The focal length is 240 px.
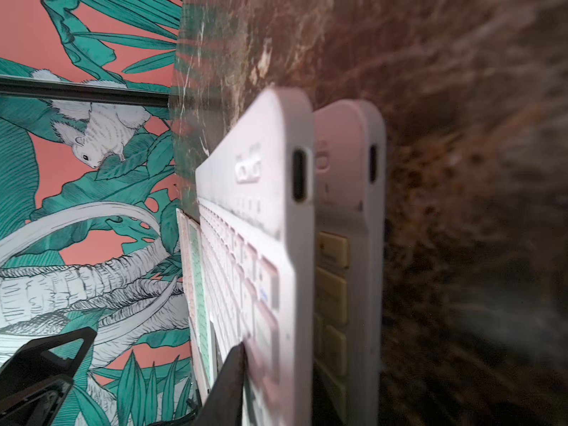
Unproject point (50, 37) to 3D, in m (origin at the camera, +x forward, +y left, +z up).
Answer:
(0.409, 0.427, 0.299)

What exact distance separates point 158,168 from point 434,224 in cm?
78.1

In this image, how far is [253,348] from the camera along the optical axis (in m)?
0.082

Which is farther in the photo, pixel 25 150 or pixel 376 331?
pixel 25 150

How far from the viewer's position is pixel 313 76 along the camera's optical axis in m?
0.087

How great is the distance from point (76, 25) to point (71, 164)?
13.98 inches

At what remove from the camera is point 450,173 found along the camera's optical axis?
5.2 centimetres

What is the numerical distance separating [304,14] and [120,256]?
78.1 cm

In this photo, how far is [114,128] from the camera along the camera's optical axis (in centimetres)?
64.2

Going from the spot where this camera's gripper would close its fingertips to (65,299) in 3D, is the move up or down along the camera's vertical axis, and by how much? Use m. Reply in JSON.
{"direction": "down", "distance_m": 0.171}

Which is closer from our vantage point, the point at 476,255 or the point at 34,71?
the point at 476,255

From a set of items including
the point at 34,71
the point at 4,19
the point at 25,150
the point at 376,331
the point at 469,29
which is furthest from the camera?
the point at 25,150

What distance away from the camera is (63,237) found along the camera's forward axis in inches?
23.53

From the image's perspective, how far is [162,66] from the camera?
1.746ft

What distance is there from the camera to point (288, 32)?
99 millimetres

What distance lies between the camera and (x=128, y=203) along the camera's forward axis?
2.191 ft

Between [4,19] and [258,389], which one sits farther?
[4,19]

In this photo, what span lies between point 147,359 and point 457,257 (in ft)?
3.035

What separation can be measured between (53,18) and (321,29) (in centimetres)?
53.7

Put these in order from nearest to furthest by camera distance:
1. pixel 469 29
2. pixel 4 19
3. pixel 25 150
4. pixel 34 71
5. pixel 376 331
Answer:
pixel 469 29
pixel 376 331
pixel 4 19
pixel 34 71
pixel 25 150

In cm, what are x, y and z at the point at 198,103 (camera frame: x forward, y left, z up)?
(27.8, 10.3, 12.0)

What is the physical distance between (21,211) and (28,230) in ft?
0.157

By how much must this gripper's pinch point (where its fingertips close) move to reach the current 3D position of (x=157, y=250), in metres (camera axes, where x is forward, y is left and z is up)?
(0.620, 0.390, -0.058)

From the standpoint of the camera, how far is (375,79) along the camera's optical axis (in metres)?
0.065

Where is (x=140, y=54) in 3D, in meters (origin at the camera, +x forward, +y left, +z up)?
(0.478, 0.298, 0.306)

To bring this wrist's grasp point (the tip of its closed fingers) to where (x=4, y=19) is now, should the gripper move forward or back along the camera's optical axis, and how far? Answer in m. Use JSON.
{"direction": "forward", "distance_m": 0.266}

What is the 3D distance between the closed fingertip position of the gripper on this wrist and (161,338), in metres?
0.822
